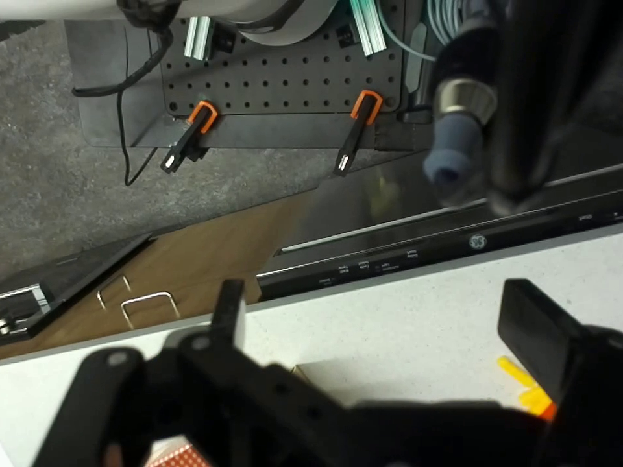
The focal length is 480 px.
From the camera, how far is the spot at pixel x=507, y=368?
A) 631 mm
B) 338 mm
A)
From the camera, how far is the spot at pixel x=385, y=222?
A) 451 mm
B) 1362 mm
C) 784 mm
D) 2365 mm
C)
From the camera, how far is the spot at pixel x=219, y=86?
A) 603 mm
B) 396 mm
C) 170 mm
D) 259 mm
A)
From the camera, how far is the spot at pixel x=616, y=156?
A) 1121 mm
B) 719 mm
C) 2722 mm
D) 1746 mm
B)
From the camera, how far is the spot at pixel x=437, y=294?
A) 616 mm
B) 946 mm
A)
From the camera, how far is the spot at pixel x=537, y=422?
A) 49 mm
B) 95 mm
B)
